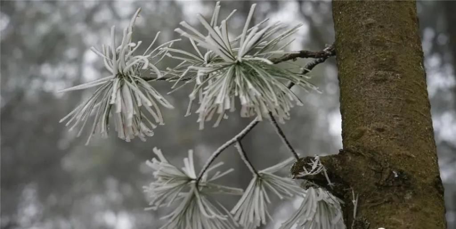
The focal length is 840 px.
> Where along the depth axis is the branch located at (282, 59), counting from the camera?
[A] 158.4 centimetres
[B] 51.2 centimetres
[C] 90.1 centimetres
C
